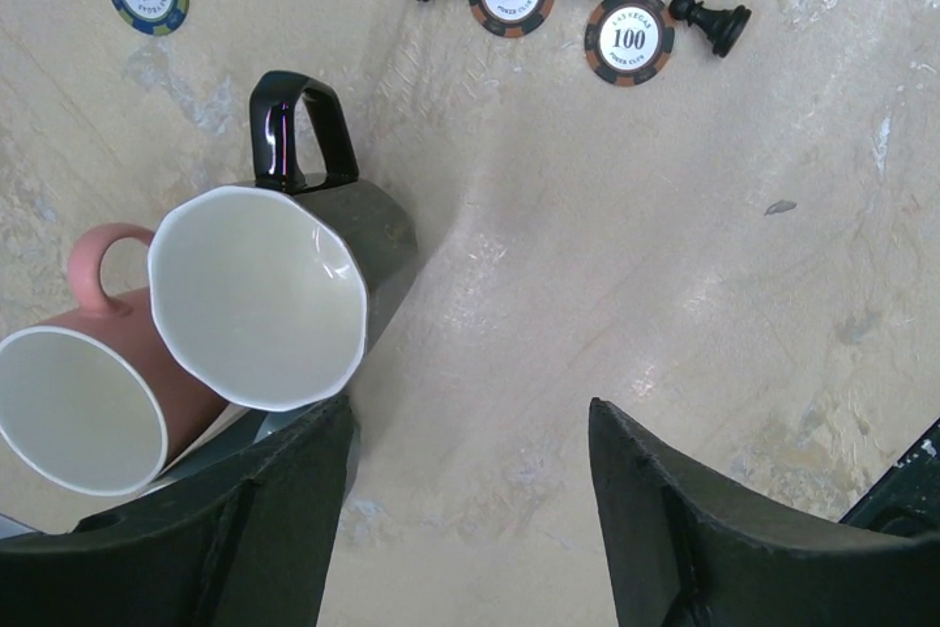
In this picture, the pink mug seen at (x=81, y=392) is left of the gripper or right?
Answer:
left
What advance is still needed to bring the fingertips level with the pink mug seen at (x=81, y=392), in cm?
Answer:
6.5
